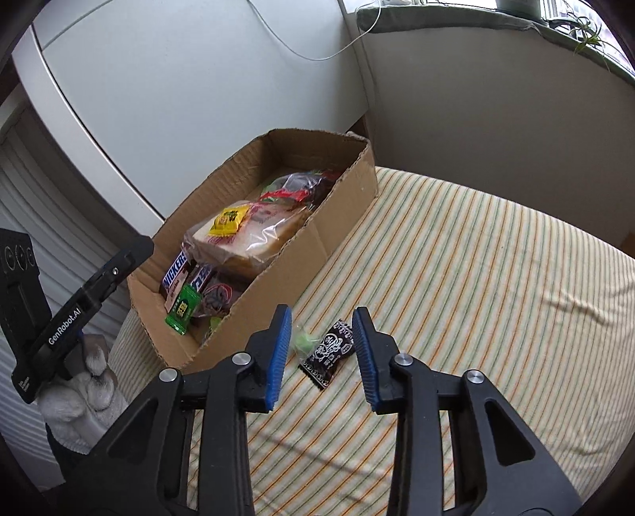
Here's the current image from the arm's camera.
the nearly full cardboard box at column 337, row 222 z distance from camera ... 0.204 metres.
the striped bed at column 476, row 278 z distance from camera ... 0.169 metres.
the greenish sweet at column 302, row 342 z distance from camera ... 0.180 metres.
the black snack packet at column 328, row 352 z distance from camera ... 0.167 metres.
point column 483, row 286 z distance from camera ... 0.163 metres.
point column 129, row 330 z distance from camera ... 0.256 metres.
